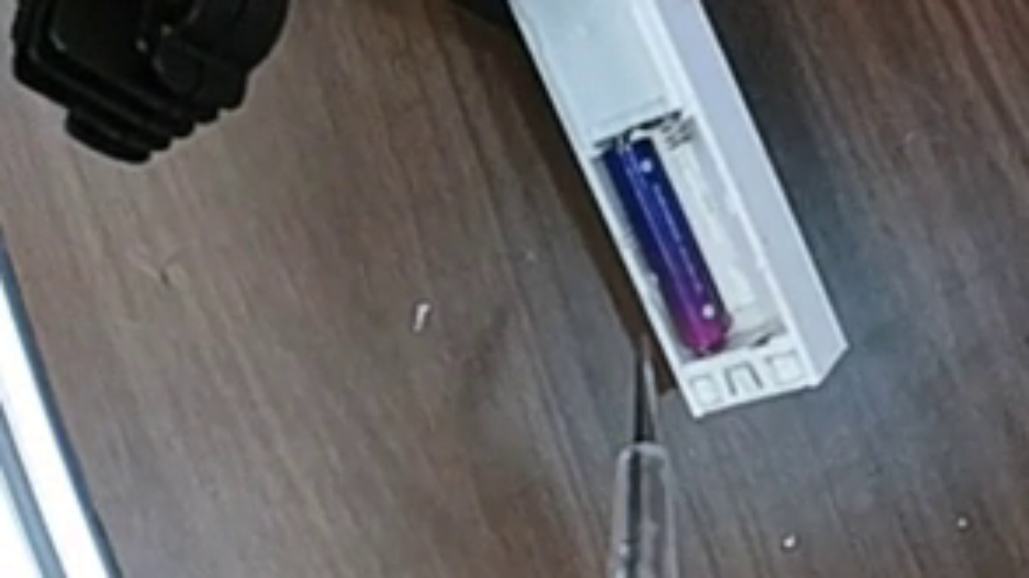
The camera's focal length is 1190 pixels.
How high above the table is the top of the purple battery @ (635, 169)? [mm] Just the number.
43
